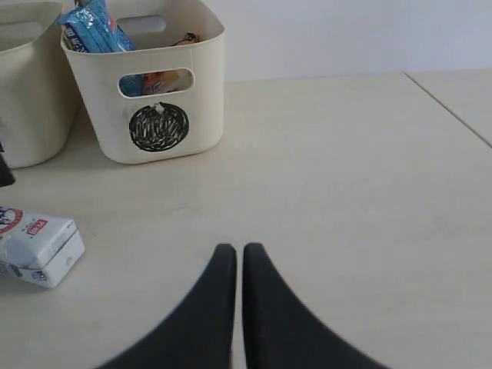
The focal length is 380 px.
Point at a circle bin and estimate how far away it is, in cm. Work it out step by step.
Pixel: (195, 107)
Edge pixels: (77, 81), (223, 81)
Span in the image = 223 - 77 = 146 px
Physical span ≈ 15.7 cm
Depth = focal length * physical span / span in the image = 380 * 15.7 / 146 = 40.9 cm
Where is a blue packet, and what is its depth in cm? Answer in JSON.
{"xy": [91, 31], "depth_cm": 41.8}
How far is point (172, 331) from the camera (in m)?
0.07
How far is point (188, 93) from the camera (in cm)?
42.4
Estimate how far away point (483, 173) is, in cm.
44.1
